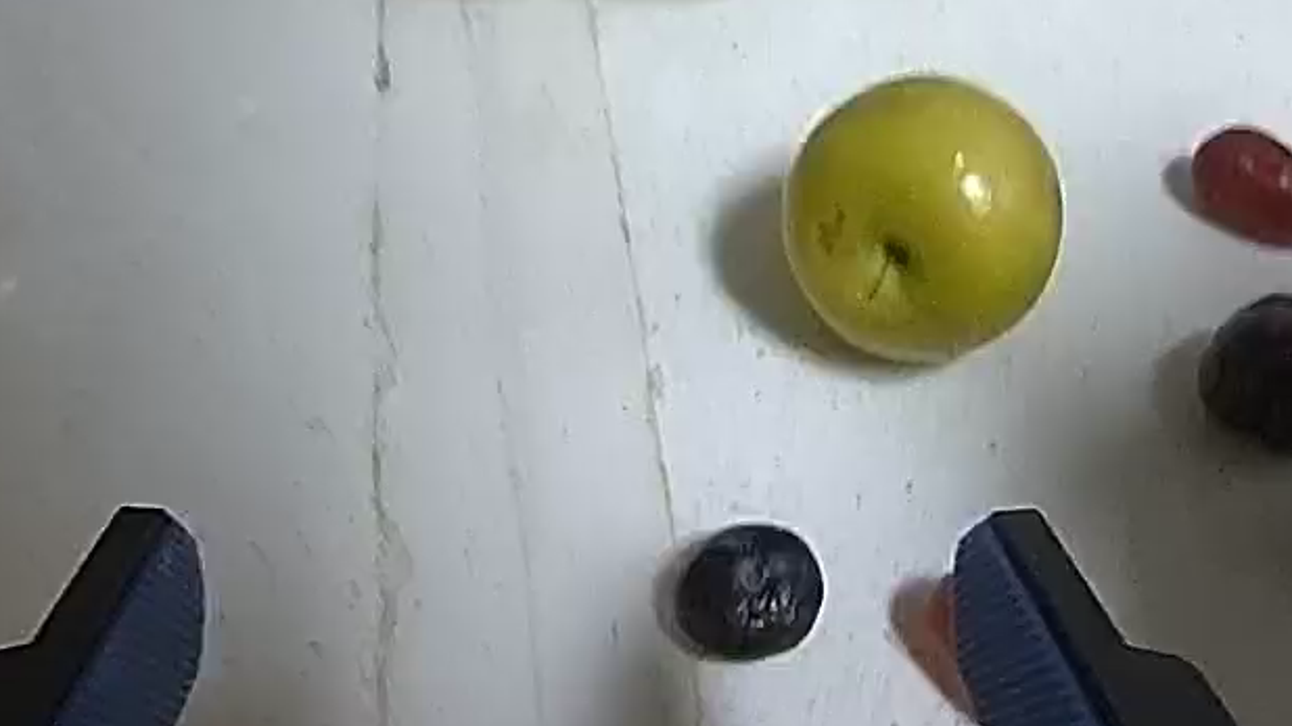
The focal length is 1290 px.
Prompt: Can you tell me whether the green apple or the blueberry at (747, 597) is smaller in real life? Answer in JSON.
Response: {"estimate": "blueberry"}

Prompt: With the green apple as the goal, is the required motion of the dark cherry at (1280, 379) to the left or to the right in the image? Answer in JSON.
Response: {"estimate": "left"}

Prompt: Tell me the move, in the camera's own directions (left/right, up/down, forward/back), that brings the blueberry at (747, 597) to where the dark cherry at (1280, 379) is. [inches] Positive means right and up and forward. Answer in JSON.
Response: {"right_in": 3.6, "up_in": 1.2, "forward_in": 0.2}

